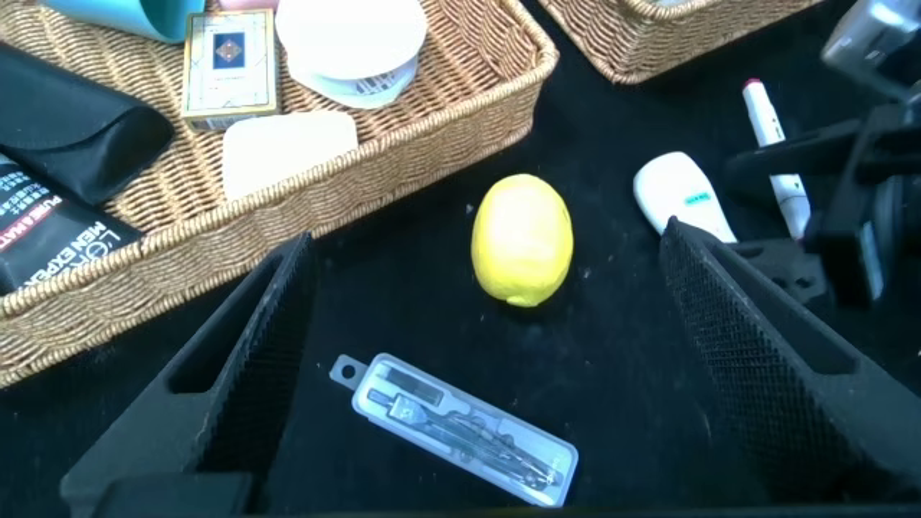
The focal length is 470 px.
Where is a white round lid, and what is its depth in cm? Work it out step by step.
Location: (350, 38)
Endpoints: (279, 39), (423, 39)
Span in pixels = 423 - 279 = 144 px
Actual span ≈ 9.8 cm
Depth = focal length * actual span / span in pixels = 470 * 9.8 / 144 = 32.0 cm
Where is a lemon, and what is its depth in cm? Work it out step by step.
Location: (523, 225)
Endpoints: (522, 174), (522, 305)
Span in pixels = 305 - 174 = 131 px
Actual span ≈ 7.8 cm
Depth = focal length * actual span / span in pixels = 470 * 7.8 / 131 = 28.0 cm
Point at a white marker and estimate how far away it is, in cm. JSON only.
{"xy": [763, 115], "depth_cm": 37.0}
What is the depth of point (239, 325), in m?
0.09
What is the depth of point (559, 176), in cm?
34.5
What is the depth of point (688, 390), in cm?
28.5
